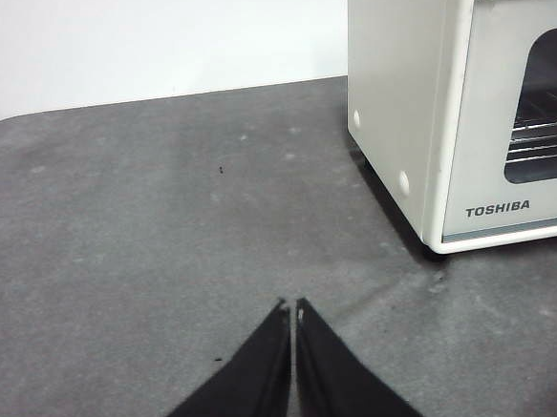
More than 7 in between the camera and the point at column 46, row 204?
Yes.
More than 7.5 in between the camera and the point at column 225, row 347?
Yes.
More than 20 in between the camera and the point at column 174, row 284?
No.
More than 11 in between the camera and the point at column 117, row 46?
Yes.
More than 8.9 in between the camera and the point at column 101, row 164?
Yes.
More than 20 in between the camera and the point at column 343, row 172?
No.
